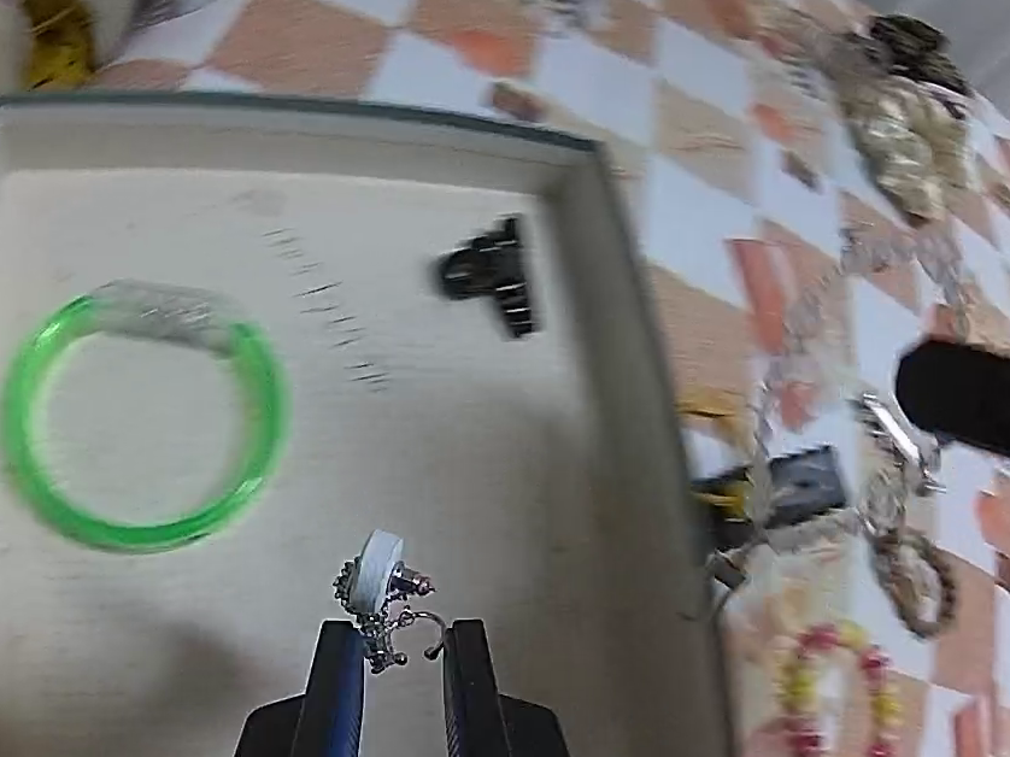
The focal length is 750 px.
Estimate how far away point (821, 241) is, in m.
0.328
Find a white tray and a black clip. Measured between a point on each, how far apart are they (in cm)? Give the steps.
White tray: at (527, 469), depth ≈ 23.1 cm
Black clip: at (487, 262), depth ≈ 23.4 cm
Difference across the image ≈ 6.8 cm
Depth difference = 23.4 - 23.1 = 0.3 cm
Total distance = √(difference across the image² + depth difference²) = √(6.8² + 0.3²) = 6.8 cm
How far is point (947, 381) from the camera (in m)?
0.119
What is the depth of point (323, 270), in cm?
23.2
